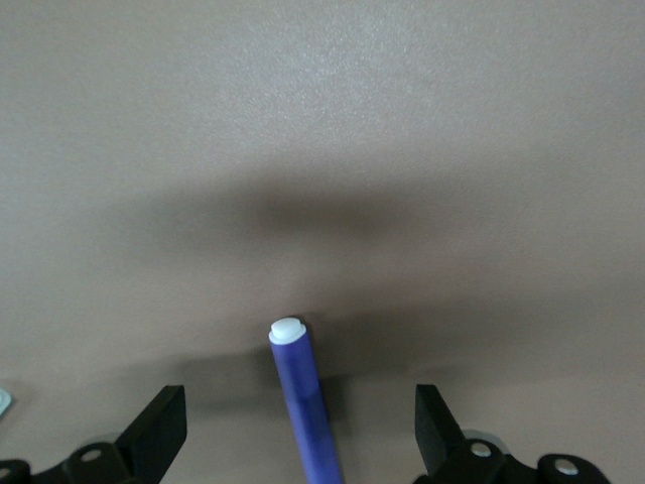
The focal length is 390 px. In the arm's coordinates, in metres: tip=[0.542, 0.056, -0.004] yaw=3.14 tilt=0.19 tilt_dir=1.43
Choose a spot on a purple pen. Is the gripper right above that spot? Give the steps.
Purple pen: pixel (287, 337)
Where the gripper would land: (301, 394)
Error right in the image ≈ -0.004 m
Error up in the image ≈ 0.031 m
Image right, in the arm's axes = (cos(yaw), sin(yaw)) = (cos(3.14), sin(3.14)) = (-1.000, 0.002)
Image up, in the arm's axes = (-sin(yaw), cos(yaw)) = (-0.002, -1.000)
Move = error right × image right + error up × image up = -0.004 × (-1.000, 0.002) + 0.031 × (-0.002, -1.000) = (0.004, -0.031) m
New position = tip + move = (0.542, 0.056) + (0.004, -0.031) = (0.546, 0.025) m
Distance to move = √(0.004² + (-0.031)²) = 0.031 m
Lined up (within 0.02 m)? 0.031 ≥ 0.02, so no
